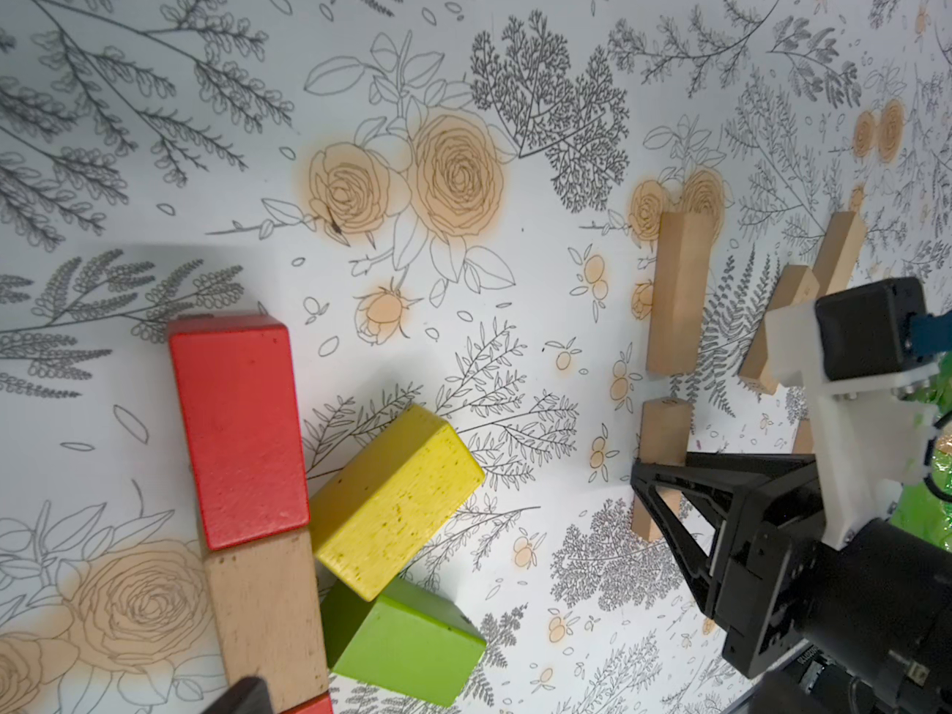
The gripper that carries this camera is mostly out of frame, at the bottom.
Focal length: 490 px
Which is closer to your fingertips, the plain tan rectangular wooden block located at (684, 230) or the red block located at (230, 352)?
the red block
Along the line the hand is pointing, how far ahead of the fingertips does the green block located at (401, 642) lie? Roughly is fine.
about 7 cm
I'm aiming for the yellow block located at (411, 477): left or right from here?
left
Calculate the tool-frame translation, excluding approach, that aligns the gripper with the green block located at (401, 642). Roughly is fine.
4 cm left, then 6 cm down
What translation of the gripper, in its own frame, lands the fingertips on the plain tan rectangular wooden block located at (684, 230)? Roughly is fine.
9 cm right, then 6 cm up, then 19 cm forward
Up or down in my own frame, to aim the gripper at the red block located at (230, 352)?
up
